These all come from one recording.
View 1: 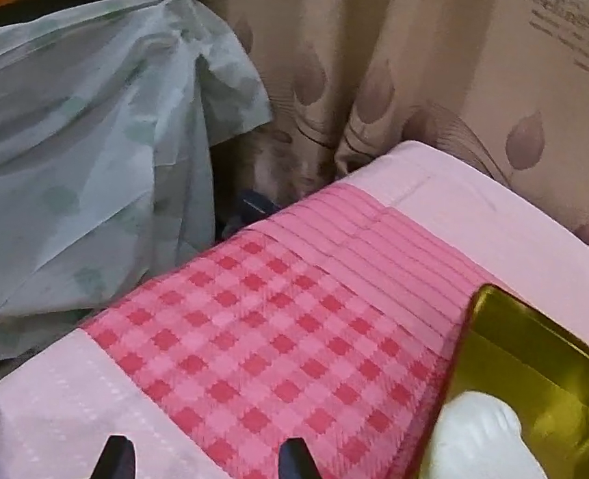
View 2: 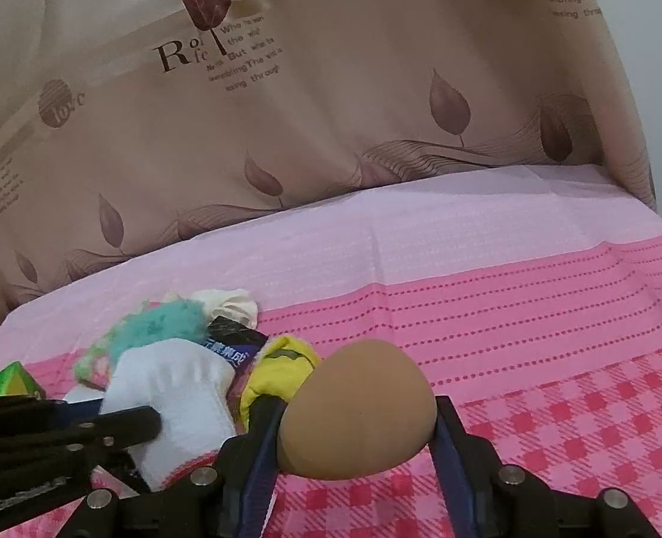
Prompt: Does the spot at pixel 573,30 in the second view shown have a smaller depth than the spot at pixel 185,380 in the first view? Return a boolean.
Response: false

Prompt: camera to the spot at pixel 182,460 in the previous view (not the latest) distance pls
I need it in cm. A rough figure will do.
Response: 19 centimetres

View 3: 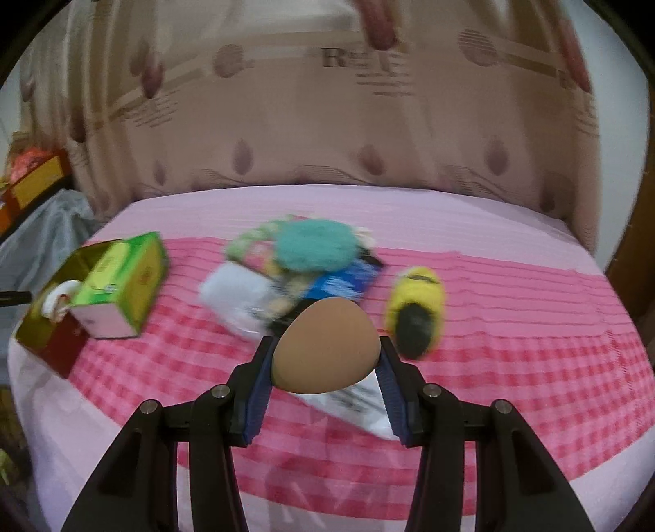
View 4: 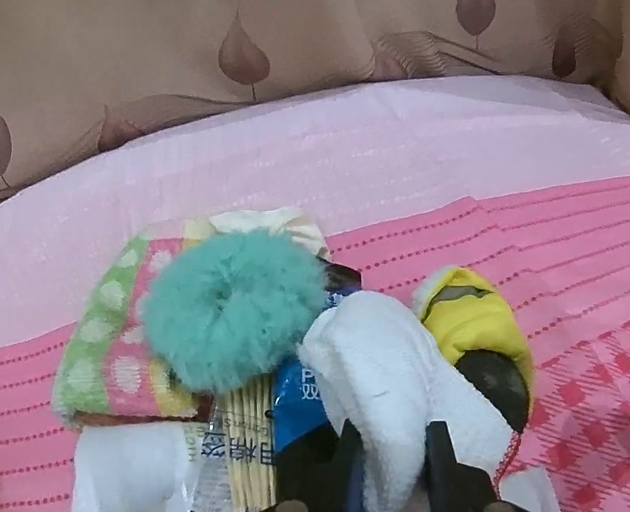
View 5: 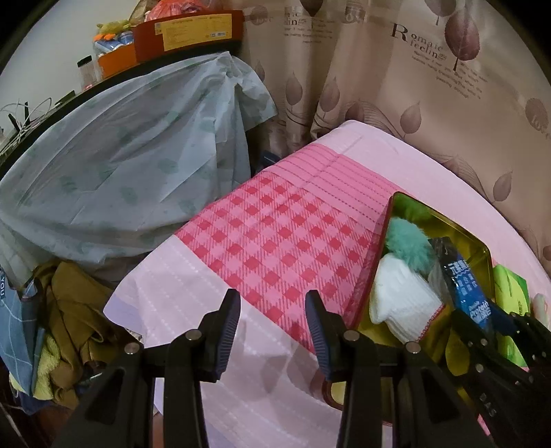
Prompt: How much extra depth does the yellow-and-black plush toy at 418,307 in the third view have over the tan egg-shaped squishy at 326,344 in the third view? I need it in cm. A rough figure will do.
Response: 11 centimetres

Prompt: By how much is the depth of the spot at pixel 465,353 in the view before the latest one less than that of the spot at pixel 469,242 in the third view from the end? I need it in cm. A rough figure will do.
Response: 15 centimetres

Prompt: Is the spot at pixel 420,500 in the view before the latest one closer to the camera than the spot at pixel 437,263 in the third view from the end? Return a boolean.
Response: true

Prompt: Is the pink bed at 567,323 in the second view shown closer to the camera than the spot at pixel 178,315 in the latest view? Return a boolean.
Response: false

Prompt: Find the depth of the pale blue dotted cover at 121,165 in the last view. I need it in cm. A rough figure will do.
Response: 46 centimetres

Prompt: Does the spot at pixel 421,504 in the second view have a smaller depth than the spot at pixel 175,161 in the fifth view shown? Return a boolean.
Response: true

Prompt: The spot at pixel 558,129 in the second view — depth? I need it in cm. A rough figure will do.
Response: 41 centimetres

